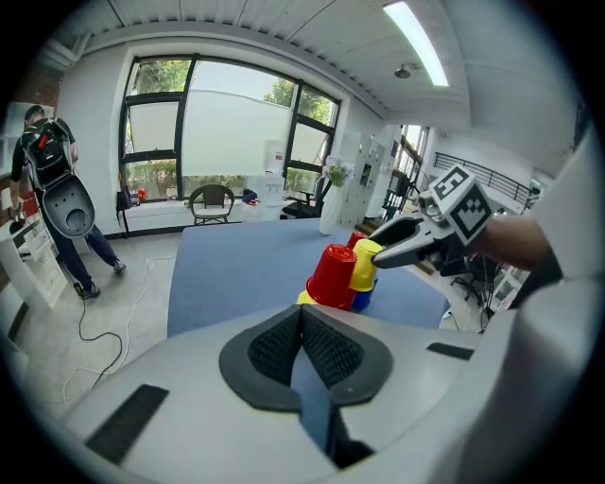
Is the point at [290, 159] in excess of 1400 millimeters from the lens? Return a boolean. True
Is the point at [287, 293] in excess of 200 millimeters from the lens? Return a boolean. True
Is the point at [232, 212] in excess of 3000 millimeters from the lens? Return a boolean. False
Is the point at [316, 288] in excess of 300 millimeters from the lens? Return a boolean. False
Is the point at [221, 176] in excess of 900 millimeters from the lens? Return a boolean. True
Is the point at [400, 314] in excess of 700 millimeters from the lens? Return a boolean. False
